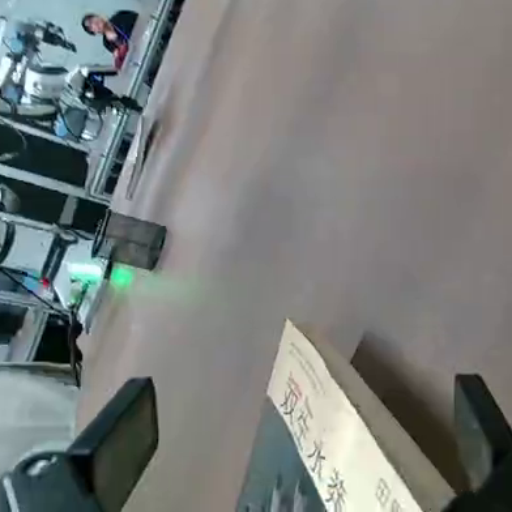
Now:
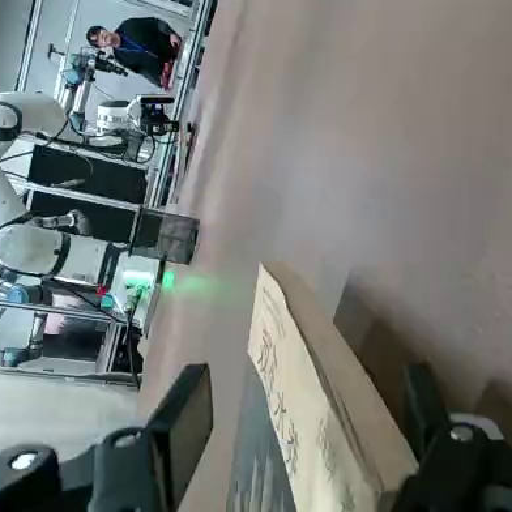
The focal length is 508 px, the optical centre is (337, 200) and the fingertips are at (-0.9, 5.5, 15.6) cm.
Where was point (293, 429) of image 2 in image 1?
[337, 476]
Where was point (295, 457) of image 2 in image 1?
[340, 498]
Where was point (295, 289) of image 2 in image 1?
[329, 352]
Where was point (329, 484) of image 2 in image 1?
out of view
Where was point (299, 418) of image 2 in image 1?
[345, 469]
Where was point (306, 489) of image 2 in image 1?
out of view
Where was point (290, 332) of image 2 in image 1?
[333, 394]
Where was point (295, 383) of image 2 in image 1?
[339, 438]
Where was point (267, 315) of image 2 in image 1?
[295, 368]
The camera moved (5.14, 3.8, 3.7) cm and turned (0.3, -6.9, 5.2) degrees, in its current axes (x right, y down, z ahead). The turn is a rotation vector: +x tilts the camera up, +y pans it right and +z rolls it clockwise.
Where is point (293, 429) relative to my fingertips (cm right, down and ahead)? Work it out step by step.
In image 1: (337, 476)
Lens distortion: small
Corrected for the turn = (337, 476) rotated by (-0.3, 6.9, -5.2) degrees = (424, 478)
Shift in x = 424 - 293 = 131 px
Pixels from centre = 424 - 337 = 87 px
Depth = (focal length * move right - pixels from centre * move ahead) / shift = (508 * 5.14 - 87 * 3.7) / 131 = (2611.12 - 321.9) / 131 = 2289.22 / 131 = 17.5 cm
Right of the camera = (x - centre x) * depth / focal length = (293 - 337) * 17.5 / 508 = -1.5 cm
Down from the camera = (y - centre y) * depth / focal length = (429 - 200) * 17.5 / 508 = 7.9 cm
From the fingertips = (right, down, depth) - fingertips = (-1.5, 7.9, 17.5) - (-0.9, 5.5, 15.6) = (-0.6, 2.4, 1.9) cm
Between the fingers? no
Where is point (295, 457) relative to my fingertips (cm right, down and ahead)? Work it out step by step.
In image 1: (340, 498)
Lens distortion: small
Corrected for the turn = (340, 498) rotated by (-0.3, 6.9, -5.2) degrees = (429, 501)
Shift in x = 429 - 295 = 134 px
Pixels from centre = 429 - 337 = 92 px
Depth = (focal length * move right - pixels from centre * move ahead) / shift = (508 * 5.14 - 92 * 3.7) / 134 = (2611.12 - 340.4) / 134 = 2270.72 / 134 = 16.9 cm
Right of the camera = (x - centre x) * depth / focal length = (295 - 337) * 16.9 / 508 = -1.4 cm
Down from the camera = (y - centre y) * depth / focal length = (457 - 200) * 16.9 / 508 = 8.5 cm
From the fingertips = (right, down, depth) - fingertips = (-1.4, 8.5, 16.9) - (-0.9, 5.5, 15.6) = (-0.5, 3.0, 1.3) cm
Between the fingers? no
